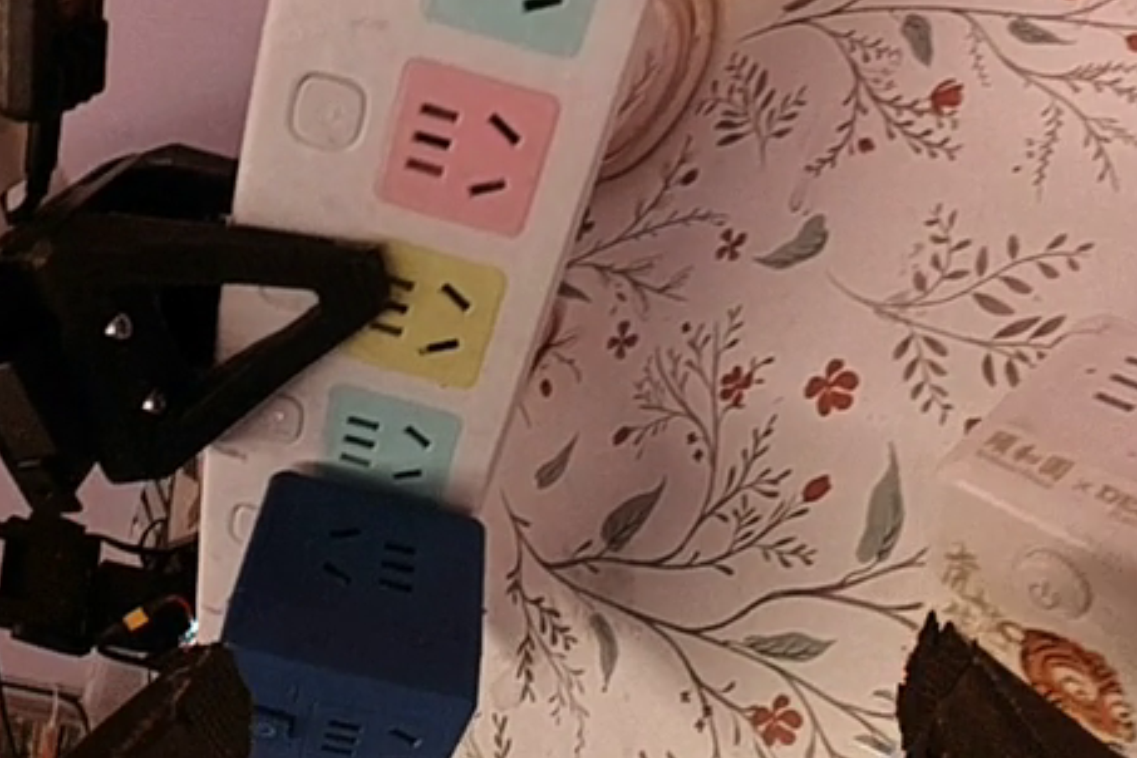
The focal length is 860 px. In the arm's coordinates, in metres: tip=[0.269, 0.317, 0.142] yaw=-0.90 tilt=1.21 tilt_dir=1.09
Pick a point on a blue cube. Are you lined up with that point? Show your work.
Blue cube: at (355, 601)
Going straight down, the gripper lands at: (989, 679)
Error right in the picture ≈ -0.098 m
Error up in the picture ≈ 0.028 m
Picture right, in the arm's axes = (cos(yaw), sin(yaw)) = (cos(-0.90), sin(-0.90)) = (0.622, -0.783)
Picture up, in the arm's axes = (-sin(yaw), cos(yaw)) = (0.783, 0.622)
Move = error right × picture right + error up × picture up = -0.098 × (0.622, -0.783) + 0.028 × (0.783, 0.622) = (-0.039, 0.094) m
New position = tip + move = (0.269, 0.317) + (-0.039, 0.094) = (0.230, 0.411) m
Length of the move = √((-0.039)² + 0.094²) = 0.102 m
Lined up (within 0.02 m)? 0.102 ≥ 0.02, so no
